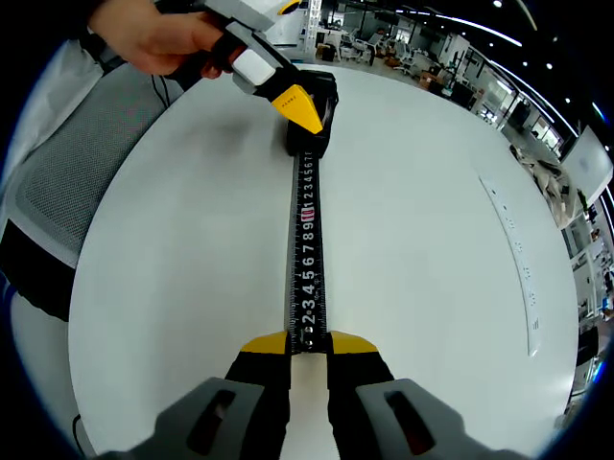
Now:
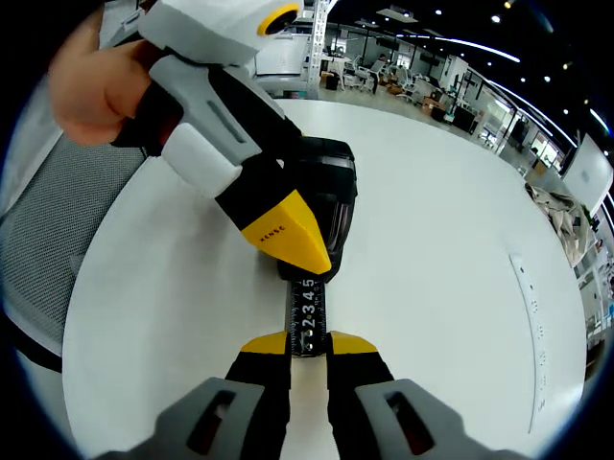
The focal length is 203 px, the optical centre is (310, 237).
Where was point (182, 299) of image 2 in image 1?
[212, 173]
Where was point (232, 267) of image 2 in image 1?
[252, 152]
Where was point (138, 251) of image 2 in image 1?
[172, 156]
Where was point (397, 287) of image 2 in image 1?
[372, 167]
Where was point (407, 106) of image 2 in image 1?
[404, 78]
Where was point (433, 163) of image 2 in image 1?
[410, 109]
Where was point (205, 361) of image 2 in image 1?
[228, 207]
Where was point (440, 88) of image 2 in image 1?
[439, 63]
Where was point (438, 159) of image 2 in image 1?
[416, 108]
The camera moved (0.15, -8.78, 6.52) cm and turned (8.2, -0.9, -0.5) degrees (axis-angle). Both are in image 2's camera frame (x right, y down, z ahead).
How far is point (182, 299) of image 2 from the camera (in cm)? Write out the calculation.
In image 1: (212, 173)
Lens distortion: too large to triangulate
Depth ≈ 13.0 cm
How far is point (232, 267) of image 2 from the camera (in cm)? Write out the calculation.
In image 1: (252, 152)
Lens distortion: too large to triangulate
Depth ≈ 15.1 cm
